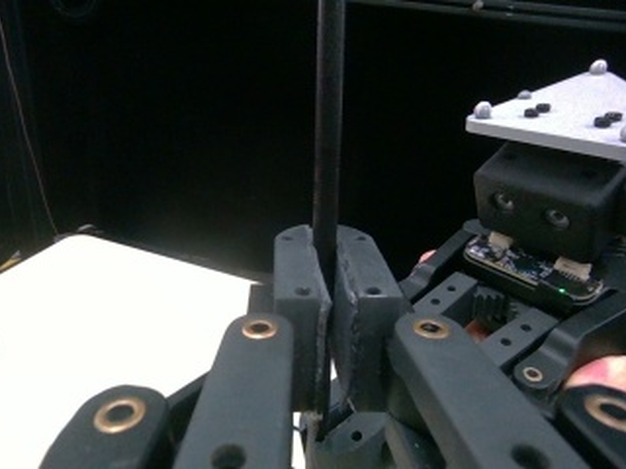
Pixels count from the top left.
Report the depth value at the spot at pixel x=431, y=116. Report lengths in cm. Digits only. 102.1
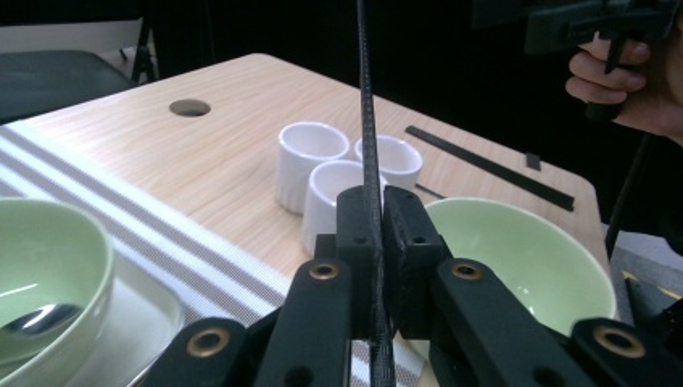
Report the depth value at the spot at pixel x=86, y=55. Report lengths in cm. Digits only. 101.3
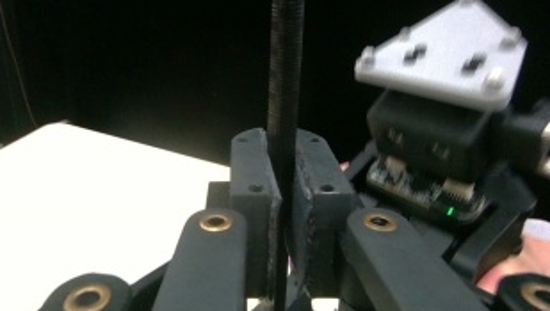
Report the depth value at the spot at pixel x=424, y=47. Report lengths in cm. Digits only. 15.9
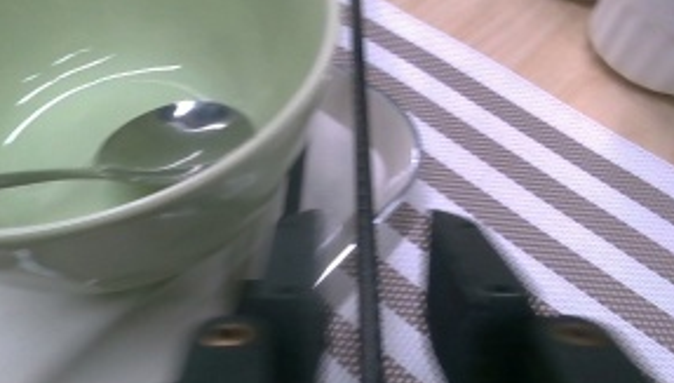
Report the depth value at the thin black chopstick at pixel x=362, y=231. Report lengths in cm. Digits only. 15.7
